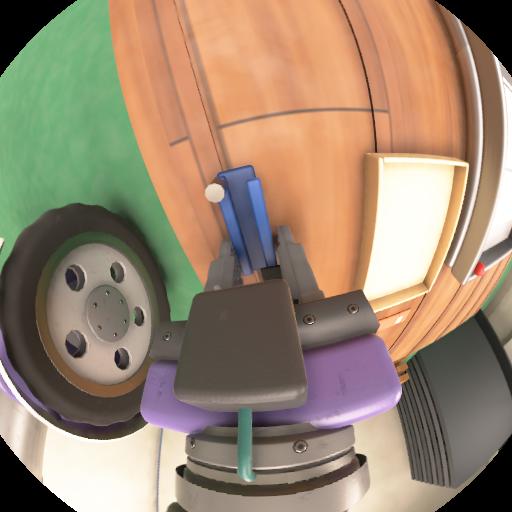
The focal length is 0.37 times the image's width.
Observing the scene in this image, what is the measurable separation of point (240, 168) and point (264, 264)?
0.08 metres

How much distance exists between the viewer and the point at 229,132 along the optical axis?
0.10 meters

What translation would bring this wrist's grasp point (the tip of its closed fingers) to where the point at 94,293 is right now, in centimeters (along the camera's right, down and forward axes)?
(-22.1, 6.0, 2.8)

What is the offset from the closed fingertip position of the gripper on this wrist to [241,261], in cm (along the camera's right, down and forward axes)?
(-1.3, 1.3, -0.6)

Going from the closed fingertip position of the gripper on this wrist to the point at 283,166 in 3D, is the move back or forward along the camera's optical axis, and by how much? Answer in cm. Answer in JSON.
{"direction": "back", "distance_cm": 3.8}

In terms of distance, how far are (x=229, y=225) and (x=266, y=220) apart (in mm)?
28

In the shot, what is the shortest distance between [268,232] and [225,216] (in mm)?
32

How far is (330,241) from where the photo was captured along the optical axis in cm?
15.8

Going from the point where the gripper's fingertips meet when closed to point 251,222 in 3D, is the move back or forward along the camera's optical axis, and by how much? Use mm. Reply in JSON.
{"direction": "back", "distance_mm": 19}

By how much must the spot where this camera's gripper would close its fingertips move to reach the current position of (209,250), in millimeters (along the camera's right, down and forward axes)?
(-42, 4, 2)

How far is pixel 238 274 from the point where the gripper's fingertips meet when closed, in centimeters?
3.1

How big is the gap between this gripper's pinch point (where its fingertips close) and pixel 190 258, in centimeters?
6.2

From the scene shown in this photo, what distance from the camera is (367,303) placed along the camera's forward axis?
0.06m

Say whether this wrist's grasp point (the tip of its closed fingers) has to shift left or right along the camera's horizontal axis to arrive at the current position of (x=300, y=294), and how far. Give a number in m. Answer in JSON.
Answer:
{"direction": "right", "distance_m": 0.020}

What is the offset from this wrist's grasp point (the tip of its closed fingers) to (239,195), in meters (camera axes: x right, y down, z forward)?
(-0.013, -0.033, -0.032)

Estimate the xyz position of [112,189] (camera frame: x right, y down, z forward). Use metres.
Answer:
(-0.266, -0.123, 0.263)

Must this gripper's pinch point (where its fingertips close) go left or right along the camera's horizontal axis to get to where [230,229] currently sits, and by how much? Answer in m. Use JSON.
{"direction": "left", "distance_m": 0.020}

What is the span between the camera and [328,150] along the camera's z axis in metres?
0.11

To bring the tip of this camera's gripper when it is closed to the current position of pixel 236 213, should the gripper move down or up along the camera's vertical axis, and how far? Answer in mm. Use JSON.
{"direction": "up", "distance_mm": 22}

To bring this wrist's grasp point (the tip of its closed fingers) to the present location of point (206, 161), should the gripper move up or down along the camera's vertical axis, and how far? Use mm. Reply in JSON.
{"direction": "up", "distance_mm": 55}
